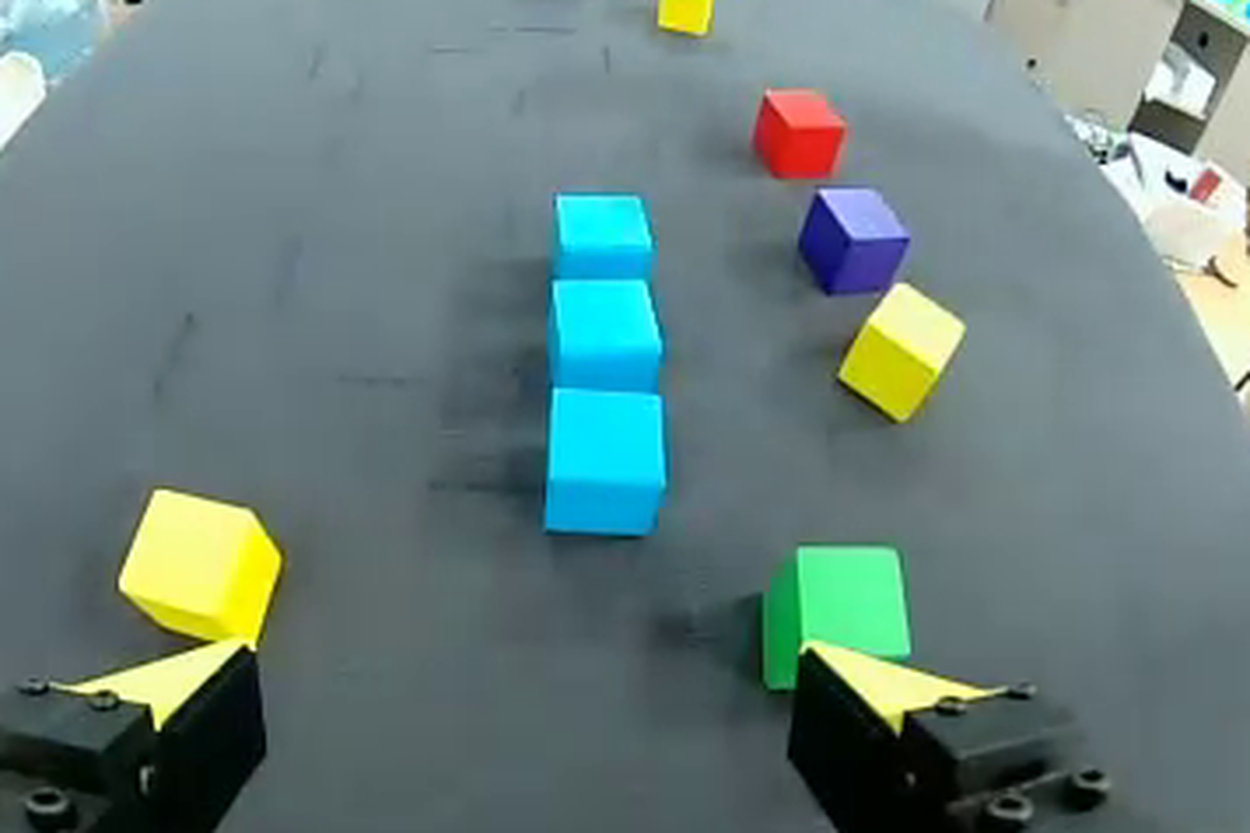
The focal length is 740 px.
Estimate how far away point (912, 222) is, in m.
0.309
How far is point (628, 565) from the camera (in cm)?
20.6
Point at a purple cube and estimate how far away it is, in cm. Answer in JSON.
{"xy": [852, 236], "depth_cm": 25.3}
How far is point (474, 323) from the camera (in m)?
0.260
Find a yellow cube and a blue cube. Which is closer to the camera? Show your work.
Yellow cube: at (898, 358), depth ≈ 22.4 cm
Blue cube: at (610, 470), depth ≈ 19.2 cm
Depths: 19.2 < 22.4
Closer to the camera: blue cube
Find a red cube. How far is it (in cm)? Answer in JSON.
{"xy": [796, 131], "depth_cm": 30.4}
